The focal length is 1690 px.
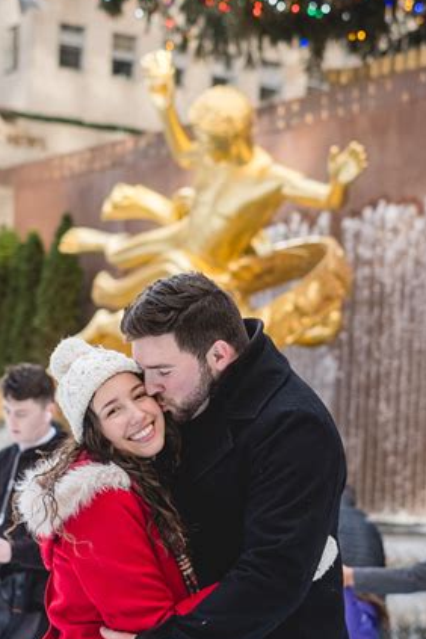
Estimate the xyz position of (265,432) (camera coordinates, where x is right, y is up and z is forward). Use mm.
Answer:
(91, -197, 2950)

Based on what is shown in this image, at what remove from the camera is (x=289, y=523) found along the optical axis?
2.87 metres

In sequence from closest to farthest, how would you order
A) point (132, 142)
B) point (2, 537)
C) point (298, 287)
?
point (2, 537), point (298, 287), point (132, 142)

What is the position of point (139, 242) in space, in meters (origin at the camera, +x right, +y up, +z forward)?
(-0.59, 0.62, 13.56)

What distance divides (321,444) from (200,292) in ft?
1.13

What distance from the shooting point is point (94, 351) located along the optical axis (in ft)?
10.2

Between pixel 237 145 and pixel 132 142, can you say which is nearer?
pixel 237 145

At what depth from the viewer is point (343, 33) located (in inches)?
720

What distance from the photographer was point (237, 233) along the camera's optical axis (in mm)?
12723

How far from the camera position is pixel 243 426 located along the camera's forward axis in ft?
9.84

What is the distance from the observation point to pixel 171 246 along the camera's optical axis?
13.3 metres

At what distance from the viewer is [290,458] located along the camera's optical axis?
2913mm

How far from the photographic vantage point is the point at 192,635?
9.21 feet

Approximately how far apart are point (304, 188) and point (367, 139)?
1.59 meters

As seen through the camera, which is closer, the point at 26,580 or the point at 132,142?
the point at 26,580

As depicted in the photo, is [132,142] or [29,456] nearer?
[29,456]

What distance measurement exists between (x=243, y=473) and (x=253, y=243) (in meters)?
9.96

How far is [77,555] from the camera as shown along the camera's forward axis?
2904mm

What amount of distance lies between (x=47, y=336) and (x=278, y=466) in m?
14.1

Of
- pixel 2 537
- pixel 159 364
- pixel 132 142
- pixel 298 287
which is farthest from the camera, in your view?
pixel 132 142

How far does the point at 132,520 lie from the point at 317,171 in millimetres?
11671

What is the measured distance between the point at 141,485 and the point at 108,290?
11.0 metres

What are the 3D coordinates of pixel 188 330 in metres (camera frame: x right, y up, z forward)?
(-0.04, -0.02, 2.99)
